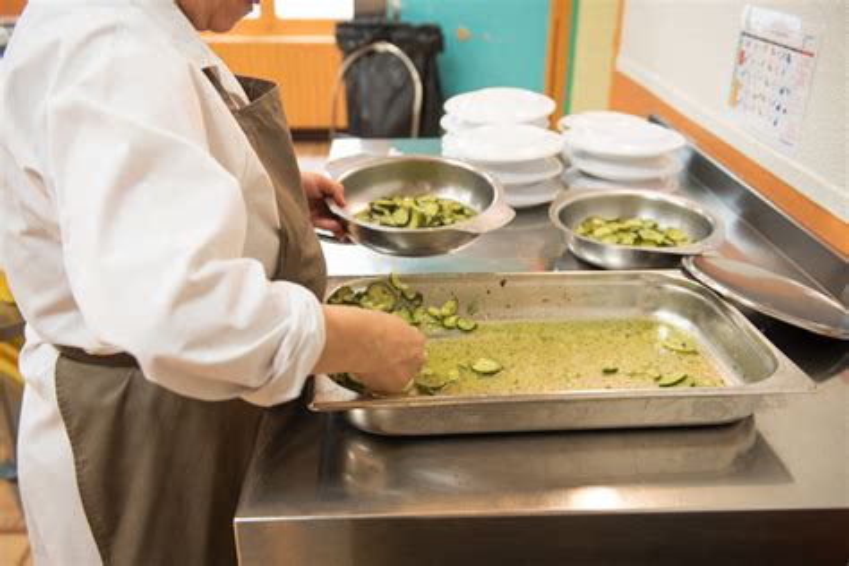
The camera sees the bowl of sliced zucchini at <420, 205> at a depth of five feet.
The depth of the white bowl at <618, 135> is six feet.
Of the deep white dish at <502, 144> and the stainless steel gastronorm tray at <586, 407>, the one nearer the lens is the stainless steel gastronorm tray.
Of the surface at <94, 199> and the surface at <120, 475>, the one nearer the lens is the surface at <94, 199>.
